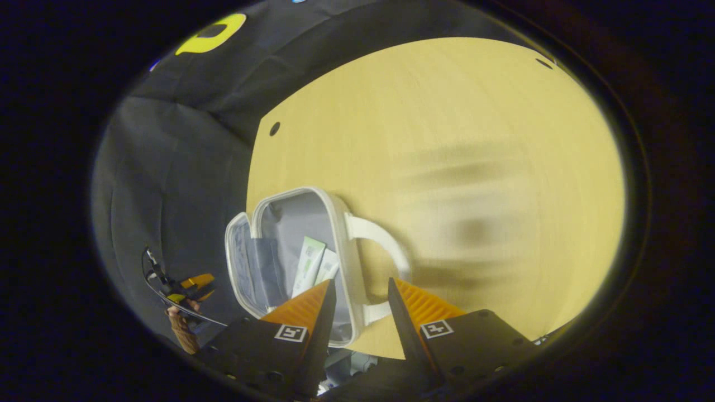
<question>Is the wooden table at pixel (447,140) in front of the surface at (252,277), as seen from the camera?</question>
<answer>yes</answer>
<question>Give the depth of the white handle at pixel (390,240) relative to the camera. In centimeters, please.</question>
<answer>13.0</answer>
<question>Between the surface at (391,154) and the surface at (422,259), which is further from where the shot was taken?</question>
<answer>surface at (391,154)</answer>
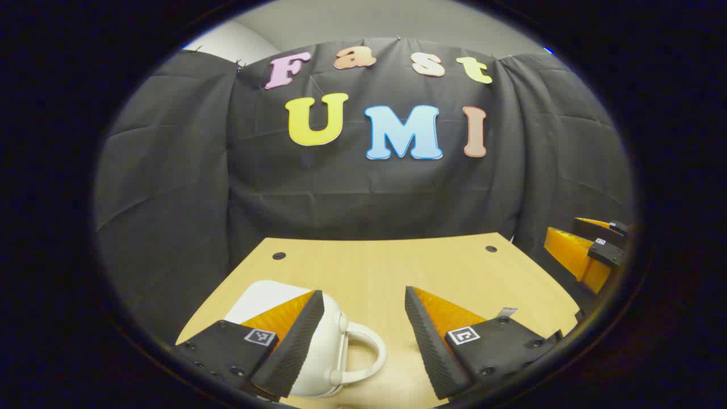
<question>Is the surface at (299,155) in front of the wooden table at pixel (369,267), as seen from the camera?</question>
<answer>no</answer>
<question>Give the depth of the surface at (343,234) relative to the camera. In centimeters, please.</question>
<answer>117.3</answer>
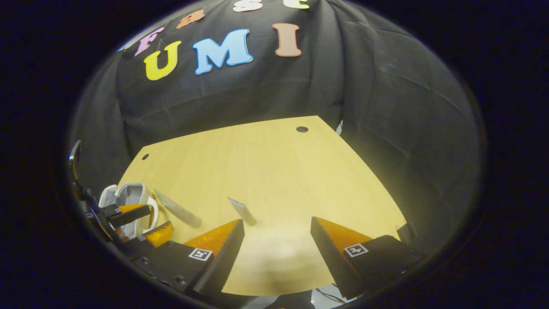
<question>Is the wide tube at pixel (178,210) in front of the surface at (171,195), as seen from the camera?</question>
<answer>yes</answer>
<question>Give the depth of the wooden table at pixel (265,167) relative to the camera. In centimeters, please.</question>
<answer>41.7</answer>
